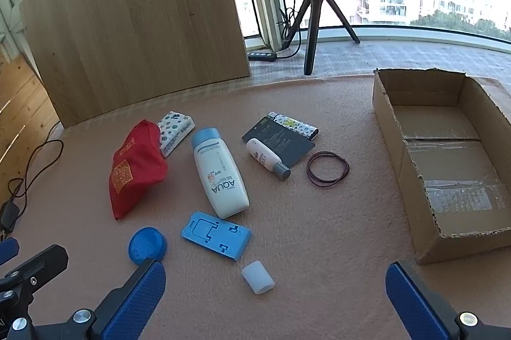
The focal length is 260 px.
- Would nudging the blue round lid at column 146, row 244 rightward in the camera's view give it more room from the dark card at column 290, row 146?
- No.
- If a printer prints this photo starting from its bottom edge, which of the blue round lid or the dark card at column 290, row 146 gets printed first?
- The blue round lid.
- Suppose a caption reads 'the blue round lid appears on the right side of the dark card at column 290, row 146'. Is the caption in error?
- Yes.
